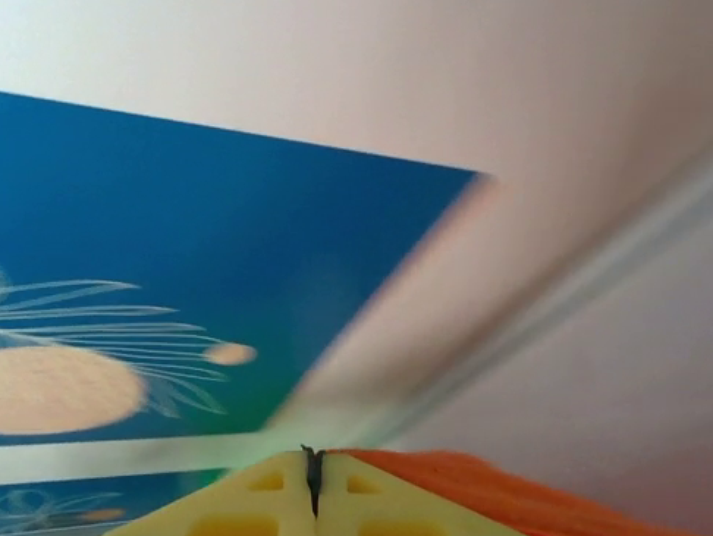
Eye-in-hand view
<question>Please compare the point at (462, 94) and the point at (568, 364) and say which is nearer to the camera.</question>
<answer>the point at (462, 94)</answer>
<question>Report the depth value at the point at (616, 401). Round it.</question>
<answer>approx. 40 cm</answer>
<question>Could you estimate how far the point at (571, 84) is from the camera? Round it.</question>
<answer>approx. 29 cm</answer>
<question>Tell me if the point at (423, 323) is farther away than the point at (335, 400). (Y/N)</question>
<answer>N</answer>
